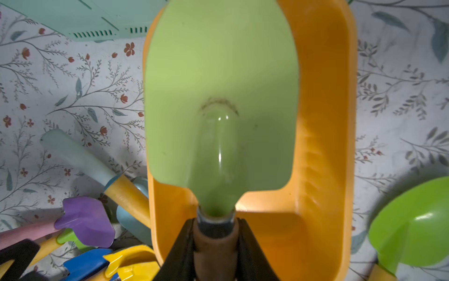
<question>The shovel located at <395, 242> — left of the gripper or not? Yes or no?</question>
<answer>no</answer>
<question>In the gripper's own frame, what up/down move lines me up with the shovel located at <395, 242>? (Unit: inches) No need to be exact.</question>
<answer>3 in down</answer>
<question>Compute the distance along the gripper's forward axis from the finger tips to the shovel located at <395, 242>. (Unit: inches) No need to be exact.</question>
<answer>around 2 in</answer>
